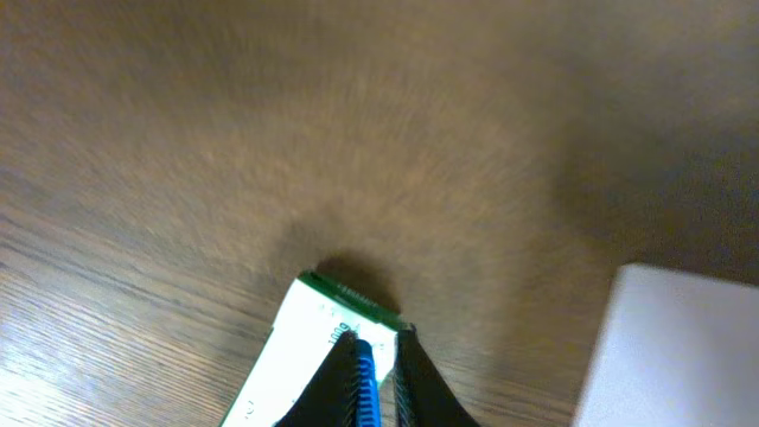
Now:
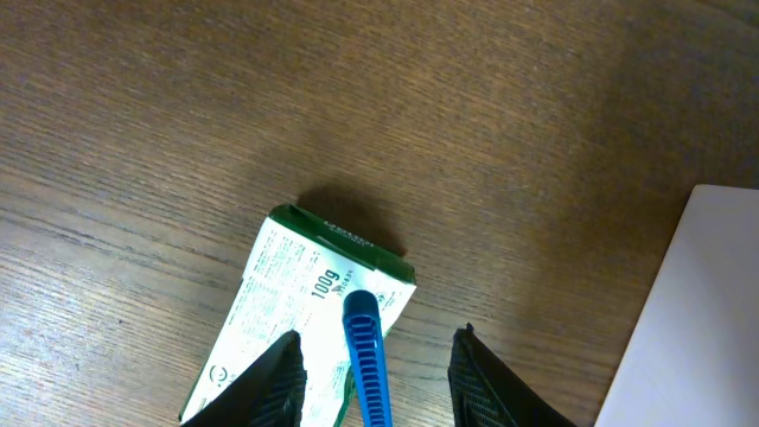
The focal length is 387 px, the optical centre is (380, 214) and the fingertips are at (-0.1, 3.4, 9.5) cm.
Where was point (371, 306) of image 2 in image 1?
[367, 351]
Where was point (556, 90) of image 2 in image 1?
[517, 190]
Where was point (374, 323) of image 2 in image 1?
[369, 365]
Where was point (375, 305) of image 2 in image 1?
[370, 350]
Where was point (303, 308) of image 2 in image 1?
[319, 354]
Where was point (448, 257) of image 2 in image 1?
[436, 317]
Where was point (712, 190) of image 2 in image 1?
[635, 270]
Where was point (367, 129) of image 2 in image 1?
[373, 214]
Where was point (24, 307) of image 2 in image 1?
[79, 349]
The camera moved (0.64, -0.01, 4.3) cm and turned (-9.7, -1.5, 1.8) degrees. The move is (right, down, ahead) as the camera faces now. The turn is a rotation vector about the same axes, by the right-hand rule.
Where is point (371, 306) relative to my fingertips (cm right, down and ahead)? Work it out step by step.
Match in image 1: (367, 351)
Lens distortion: small
Without the rotation = (367, 351) rotated by (9.7, 1.5, -1.8) degrees = (381, 281)
Shift in y = 281 - 306 = -25 px
Pixels from centre = 281 - 214 = 67 px
Depth = (focal length * move down - pixels from centre * move ahead) / shift = (387 * (-0.01) - 67 * 4.3) / (-25) = (-3.87 - 288.1) / (-25) = -291.97 / (-25) = 11.7 cm
Right of the camera = (x - centre x) * depth / focal length = (371 - 380) * 11.7 / 387 = -0.3 cm
Down from the camera = (y - centre y) * depth / focal length = (306 - 214) * 11.7 / 387 = 2.8 cm
Offset = (right, down, depth) - fingertips = (-0.3, 2.8, 11.7) - (-0.1, 3.4, 9.5) = (-0.2, -0.6, 2.2) cm
Between the fingers? no
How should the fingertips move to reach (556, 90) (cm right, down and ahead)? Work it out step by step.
Match in image 1: (517, 190)
Lens distortion: small
Without the rotation = (517, 190) rotated by (9.7, 1.5, -1.8) degrees = (530, 118)
Shift in y = 118 - 90 = 28 px
Pixels from centre = 118 - 214 = -96 px
Depth = (focal length * move down - pixels from centre * move ahead) / shift = (387 * (-0.01) - (-96) * 4.3) / 28 = (-3.87 - (-412.8)) / 28 = 408.93 / 28 = 14.6 cm
Right of the camera = (x - centre x) * depth / focal length = (556 - 380) * 14.6 / 387 = 6.6 cm
Down from the camera = (y - centre y) * depth / focal length = (90 - 214) * 14.6 / 387 = -4.7 cm
Offset = (right, down, depth) - fingertips = (6.6, -4.7, 14.6) - (-0.1, 3.4, 9.5) = (6.7, -8.1, 5.1) cm
Between the fingers? no
